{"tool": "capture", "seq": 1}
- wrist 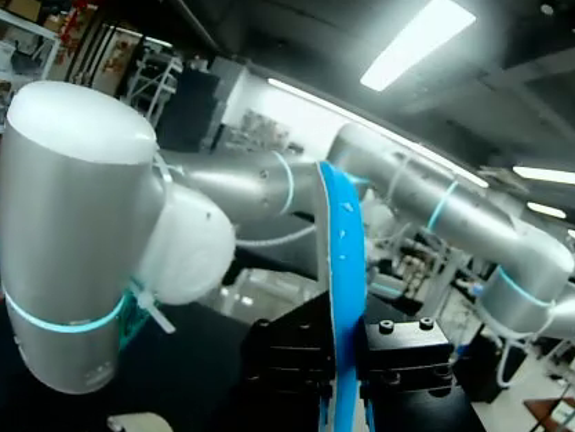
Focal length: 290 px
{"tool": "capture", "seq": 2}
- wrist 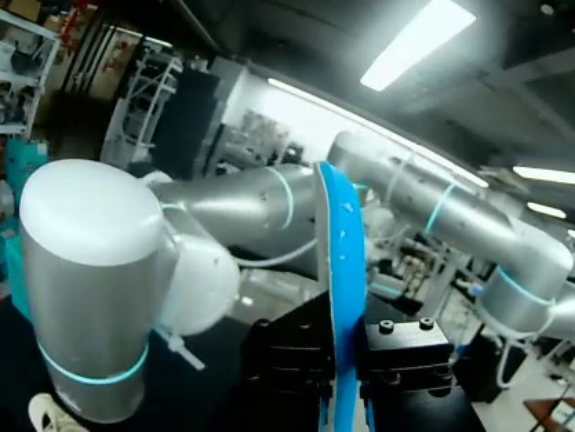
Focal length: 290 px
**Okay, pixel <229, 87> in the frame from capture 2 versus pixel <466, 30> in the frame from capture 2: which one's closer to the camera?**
Pixel <466, 30> in the frame from capture 2, I think.

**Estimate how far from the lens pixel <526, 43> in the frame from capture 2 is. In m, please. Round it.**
About 1.5 m.

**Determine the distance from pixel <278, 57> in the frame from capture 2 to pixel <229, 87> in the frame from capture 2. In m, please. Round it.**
It's about 1.0 m.

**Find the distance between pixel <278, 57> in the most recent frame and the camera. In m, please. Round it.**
That's 4.5 m.

